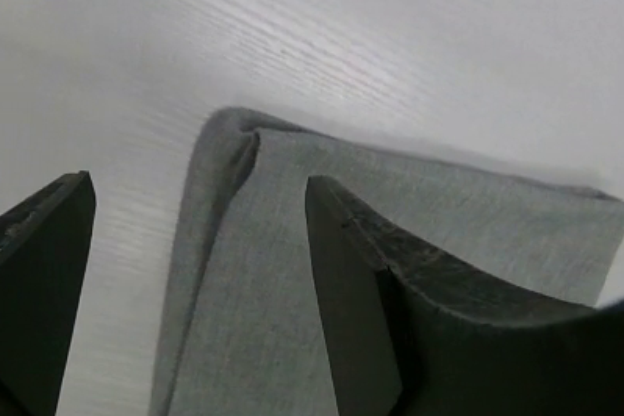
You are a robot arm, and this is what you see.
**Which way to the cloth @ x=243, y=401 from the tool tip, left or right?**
right

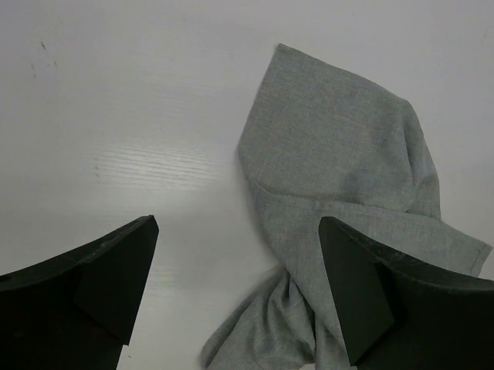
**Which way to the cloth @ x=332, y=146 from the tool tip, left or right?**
right

